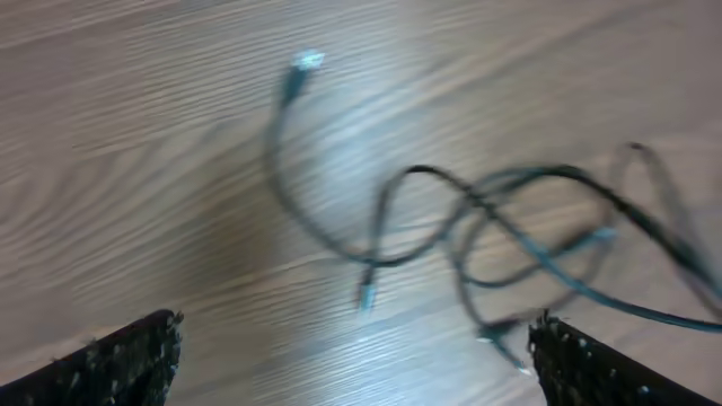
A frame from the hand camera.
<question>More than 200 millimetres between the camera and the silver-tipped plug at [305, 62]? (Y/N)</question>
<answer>Y</answer>
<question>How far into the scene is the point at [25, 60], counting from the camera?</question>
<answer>Somewhere near 258 millimetres.</answer>
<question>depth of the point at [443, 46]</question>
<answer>I'd estimate 296 millimetres.</answer>
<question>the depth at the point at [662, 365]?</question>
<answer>Looks like 356 millimetres.</answer>
